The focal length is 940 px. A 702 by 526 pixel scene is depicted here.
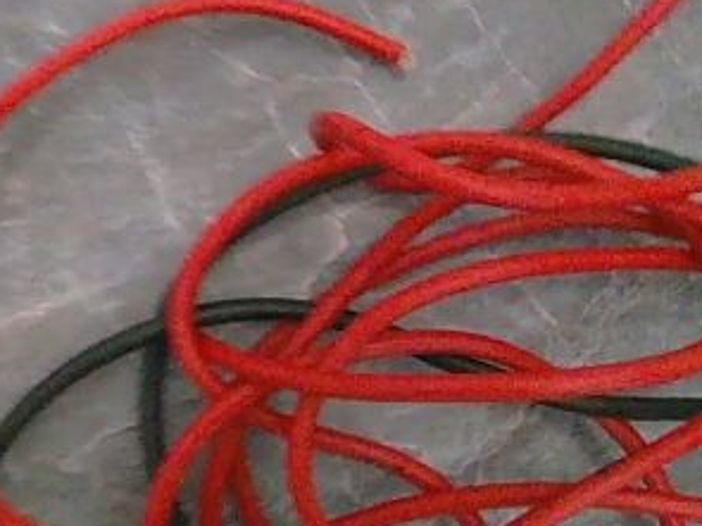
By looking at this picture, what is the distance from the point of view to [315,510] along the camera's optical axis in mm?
122

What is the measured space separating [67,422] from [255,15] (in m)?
0.07

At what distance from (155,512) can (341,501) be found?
0.093 ft

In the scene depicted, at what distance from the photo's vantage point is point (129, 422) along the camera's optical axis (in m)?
0.13

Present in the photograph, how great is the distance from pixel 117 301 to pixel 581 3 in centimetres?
8.8

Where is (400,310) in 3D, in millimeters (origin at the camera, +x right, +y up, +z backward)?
(6, -6, -131)

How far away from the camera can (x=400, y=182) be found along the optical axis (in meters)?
0.14

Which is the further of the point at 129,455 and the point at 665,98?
the point at 665,98

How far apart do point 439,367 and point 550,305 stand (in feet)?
0.07

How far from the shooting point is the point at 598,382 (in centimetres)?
11.4

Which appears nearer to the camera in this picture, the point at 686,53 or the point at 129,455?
the point at 129,455

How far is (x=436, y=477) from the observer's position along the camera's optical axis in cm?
13.9

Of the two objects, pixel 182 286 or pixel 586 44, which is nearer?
pixel 182 286

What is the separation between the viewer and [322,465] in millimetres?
139

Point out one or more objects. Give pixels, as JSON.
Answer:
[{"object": "cables", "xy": [460, 284]}]

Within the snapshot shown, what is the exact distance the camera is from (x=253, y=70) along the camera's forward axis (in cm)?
14.4

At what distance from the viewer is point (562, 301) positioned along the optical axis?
0.15 metres

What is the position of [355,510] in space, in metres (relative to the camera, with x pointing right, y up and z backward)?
(0.000, -0.036, -0.139)
